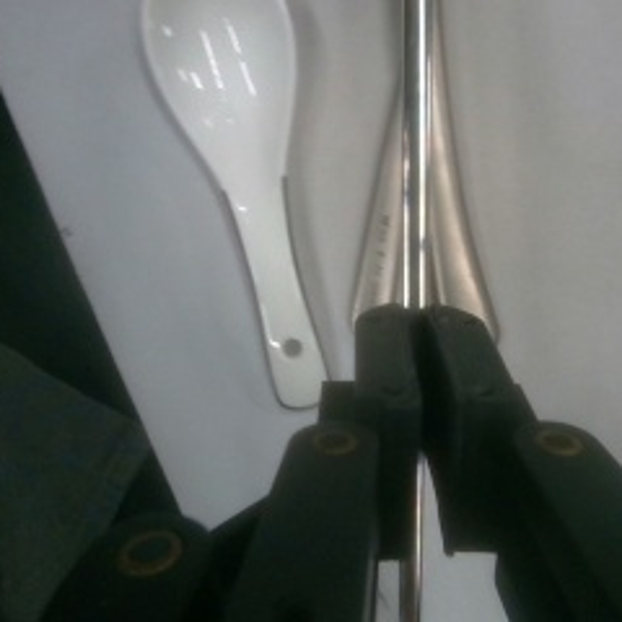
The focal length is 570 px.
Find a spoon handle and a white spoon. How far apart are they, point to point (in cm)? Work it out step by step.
Spoon handle: pixel (299, 371), depth ≈ 16.8 cm
White spoon: pixel (218, 42), depth ≈ 16.2 cm
Difference across the image ≈ 9.8 cm
Depth difference = 16.8 - 16.2 = 0.6 cm
Total distance = √(difference across the image² + depth difference²) = √(9.8² + 0.6²) = 9.8 cm
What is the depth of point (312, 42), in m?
0.179
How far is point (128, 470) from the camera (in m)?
0.218
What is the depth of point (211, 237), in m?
0.176
